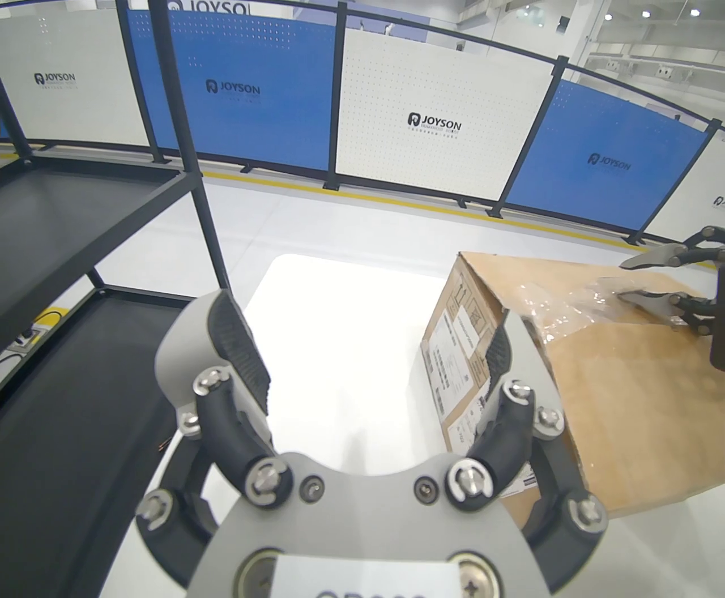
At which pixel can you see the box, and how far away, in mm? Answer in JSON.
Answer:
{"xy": [611, 408], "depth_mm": 173}

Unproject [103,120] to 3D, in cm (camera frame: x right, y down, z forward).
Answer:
(-212.7, -142.7, 197.3)

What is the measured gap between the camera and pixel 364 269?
51.5 centimetres

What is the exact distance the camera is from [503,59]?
1722 mm

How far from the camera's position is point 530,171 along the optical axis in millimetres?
2213

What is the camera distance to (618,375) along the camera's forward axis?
0.611 ft

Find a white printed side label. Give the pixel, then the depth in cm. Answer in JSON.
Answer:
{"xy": [455, 362], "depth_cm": 29.1}

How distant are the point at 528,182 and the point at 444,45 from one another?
124.1cm

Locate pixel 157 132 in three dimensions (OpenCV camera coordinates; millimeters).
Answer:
(-1716, -1348, 2071)

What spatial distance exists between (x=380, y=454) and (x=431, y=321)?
6.78 inches

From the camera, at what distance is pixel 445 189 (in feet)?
7.753

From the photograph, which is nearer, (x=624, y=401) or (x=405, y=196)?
(x=624, y=401)

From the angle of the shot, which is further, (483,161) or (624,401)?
(483,161)

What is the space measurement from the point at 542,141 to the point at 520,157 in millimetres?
182

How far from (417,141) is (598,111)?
1371 millimetres

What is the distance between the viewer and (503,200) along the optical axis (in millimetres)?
2396

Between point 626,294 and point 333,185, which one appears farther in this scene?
point 333,185

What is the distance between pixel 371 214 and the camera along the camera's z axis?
2.109 metres

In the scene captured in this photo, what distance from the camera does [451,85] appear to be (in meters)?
1.843

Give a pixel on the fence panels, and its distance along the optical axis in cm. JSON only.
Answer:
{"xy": [395, 69], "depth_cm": 179.2}
